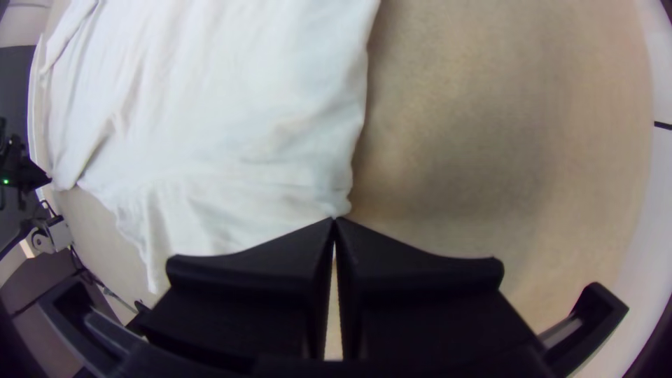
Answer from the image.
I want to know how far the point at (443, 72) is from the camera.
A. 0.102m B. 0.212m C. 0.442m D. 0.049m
A. 0.102m
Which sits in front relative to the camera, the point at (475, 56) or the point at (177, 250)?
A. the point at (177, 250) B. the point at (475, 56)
B. the point at (475, 56)
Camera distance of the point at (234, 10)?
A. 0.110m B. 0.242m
A. 0.110m
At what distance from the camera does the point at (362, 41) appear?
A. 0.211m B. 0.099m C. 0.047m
B. 0.099m
